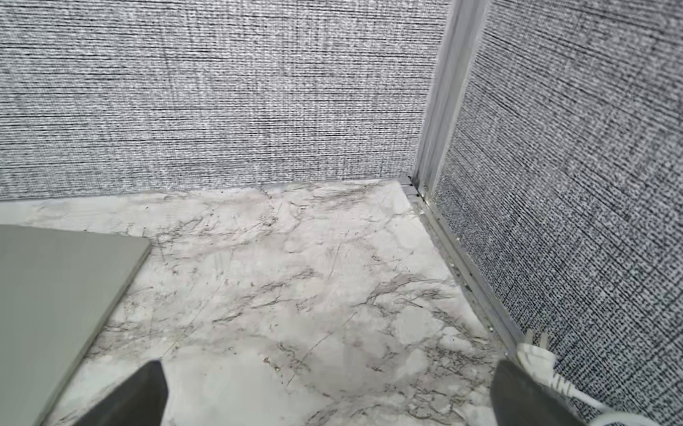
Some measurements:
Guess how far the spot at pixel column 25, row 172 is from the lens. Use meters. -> Approximately 0.474 m
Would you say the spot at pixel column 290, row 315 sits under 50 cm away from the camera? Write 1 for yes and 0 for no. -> 1
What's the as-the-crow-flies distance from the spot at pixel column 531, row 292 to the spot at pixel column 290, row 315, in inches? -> Approximately 11.5 in
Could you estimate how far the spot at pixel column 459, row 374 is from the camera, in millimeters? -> Approximately 346 mm
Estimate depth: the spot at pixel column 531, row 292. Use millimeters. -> Approximately 421 mm
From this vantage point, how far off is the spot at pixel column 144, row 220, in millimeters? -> Approximately 458 mm
